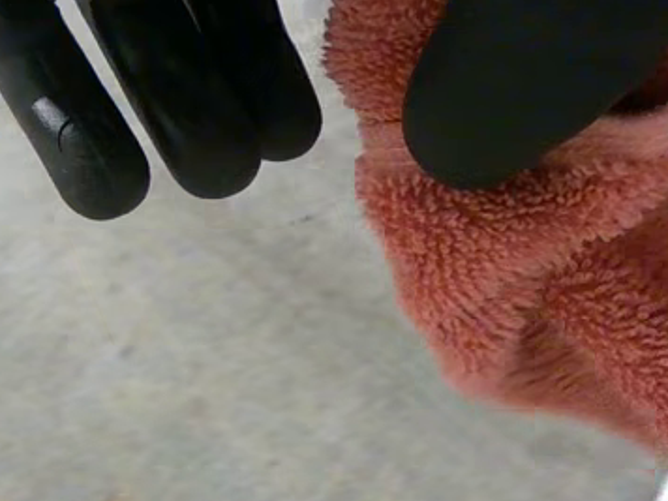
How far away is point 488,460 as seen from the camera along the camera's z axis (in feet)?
2.348

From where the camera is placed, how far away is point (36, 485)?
65.2 centimetres

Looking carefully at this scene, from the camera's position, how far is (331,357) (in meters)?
0.720

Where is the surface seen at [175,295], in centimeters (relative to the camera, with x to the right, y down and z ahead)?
(-15.5, 4.3, 71.4)

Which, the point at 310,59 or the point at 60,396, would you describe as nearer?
the point at 60,396

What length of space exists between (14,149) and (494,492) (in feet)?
1.896

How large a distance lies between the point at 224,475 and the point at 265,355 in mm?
115

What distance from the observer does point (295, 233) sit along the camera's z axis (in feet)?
2.454

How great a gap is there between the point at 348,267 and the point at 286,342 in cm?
9.8

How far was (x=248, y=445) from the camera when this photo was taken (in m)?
0.687

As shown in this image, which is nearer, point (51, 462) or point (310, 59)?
point (51, 462)

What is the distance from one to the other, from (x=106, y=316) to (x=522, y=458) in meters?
0.419

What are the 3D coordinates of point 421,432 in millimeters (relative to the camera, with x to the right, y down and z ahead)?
(82, 172, 713)

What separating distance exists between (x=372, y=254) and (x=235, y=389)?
0.191 metres

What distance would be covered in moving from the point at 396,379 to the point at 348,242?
0.471ft

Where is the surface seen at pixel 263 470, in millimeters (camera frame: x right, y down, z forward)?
(-65, 200, 684)

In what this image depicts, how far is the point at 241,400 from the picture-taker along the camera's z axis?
697 mm

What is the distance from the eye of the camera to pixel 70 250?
0.711 metres

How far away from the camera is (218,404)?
2.275 feet

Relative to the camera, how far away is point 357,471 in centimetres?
69.5
